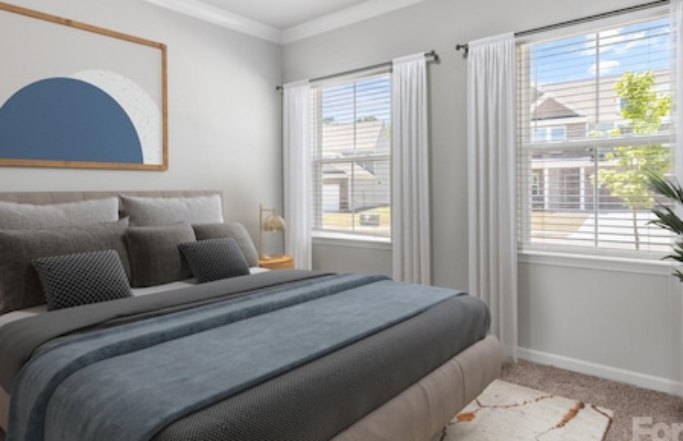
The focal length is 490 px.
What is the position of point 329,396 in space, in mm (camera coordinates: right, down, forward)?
(-43, 549, 1576)

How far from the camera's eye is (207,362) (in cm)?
162

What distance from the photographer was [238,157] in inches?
176

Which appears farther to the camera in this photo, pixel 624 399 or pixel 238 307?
pixel 624 399

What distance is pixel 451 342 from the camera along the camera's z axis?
2.30 meters

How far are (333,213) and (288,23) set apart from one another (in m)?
1.88

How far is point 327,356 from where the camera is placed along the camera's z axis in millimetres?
1759

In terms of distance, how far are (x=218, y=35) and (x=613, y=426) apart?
3959 mm

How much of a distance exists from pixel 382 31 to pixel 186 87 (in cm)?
173

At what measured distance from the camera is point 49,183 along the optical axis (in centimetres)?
316

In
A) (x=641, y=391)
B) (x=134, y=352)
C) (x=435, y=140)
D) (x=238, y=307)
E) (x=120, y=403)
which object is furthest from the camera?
(x=435, y=140)

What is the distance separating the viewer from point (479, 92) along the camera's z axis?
3.55 metres

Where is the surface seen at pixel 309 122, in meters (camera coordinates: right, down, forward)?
(-0.32, -0.95, 4.67)

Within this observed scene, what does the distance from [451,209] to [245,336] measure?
236 centimetres

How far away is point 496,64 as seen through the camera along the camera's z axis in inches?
137

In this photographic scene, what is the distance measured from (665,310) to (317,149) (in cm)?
299

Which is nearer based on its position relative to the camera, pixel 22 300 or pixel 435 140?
pixel 22 300

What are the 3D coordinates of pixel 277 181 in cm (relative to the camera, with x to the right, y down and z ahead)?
(-65, -39, 488)

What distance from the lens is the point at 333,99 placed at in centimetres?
461

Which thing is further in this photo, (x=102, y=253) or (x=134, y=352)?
(x=102, y=253)

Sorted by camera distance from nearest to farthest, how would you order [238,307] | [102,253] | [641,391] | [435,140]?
1. [238,307]
2. [102,253]
3. [641,391]
4. [435,140]

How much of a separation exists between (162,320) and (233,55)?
9.92 ft

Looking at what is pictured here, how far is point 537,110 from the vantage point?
3.47 m
